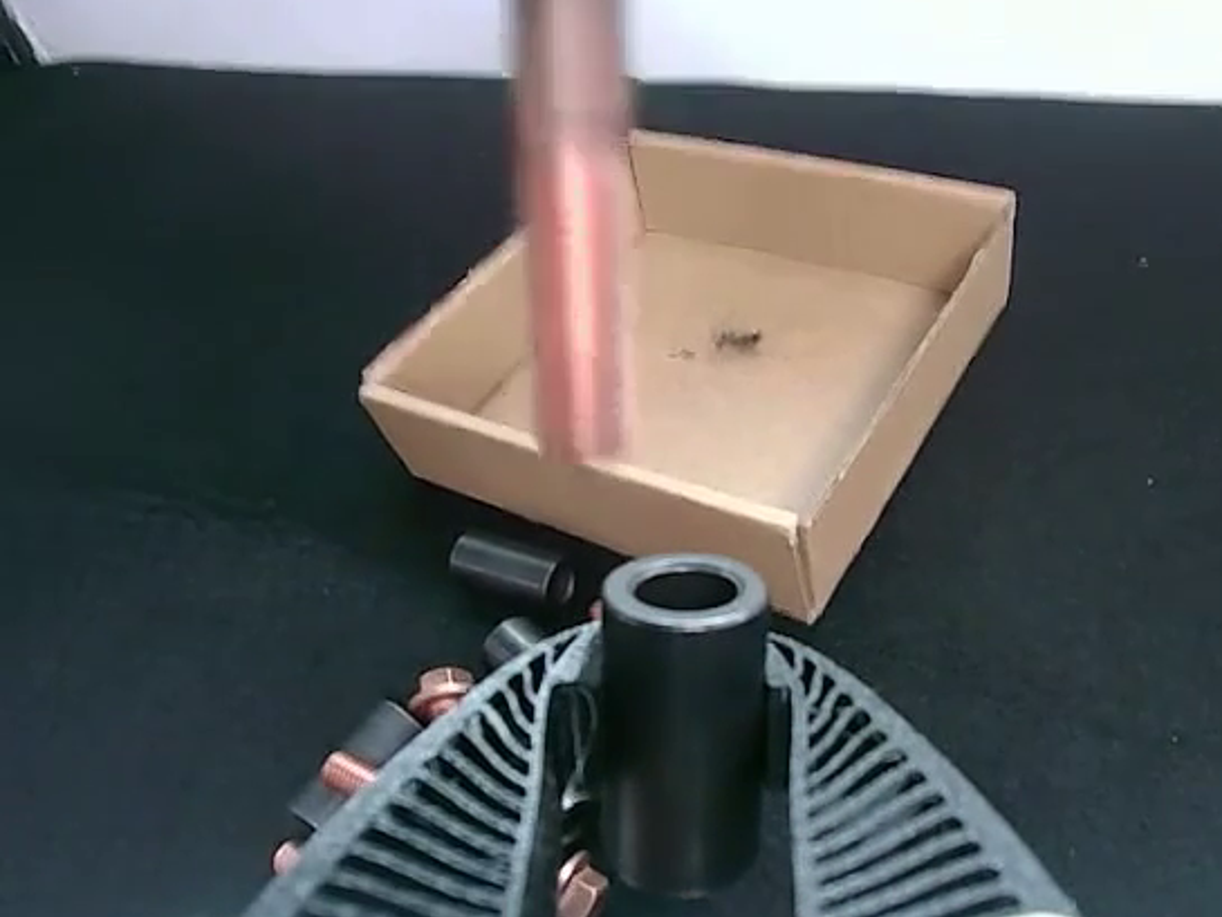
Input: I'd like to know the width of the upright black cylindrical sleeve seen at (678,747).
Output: 20 mm.
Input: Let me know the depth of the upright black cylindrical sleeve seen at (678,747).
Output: 118 mm.
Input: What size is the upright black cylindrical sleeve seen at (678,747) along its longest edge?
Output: 42 mm.
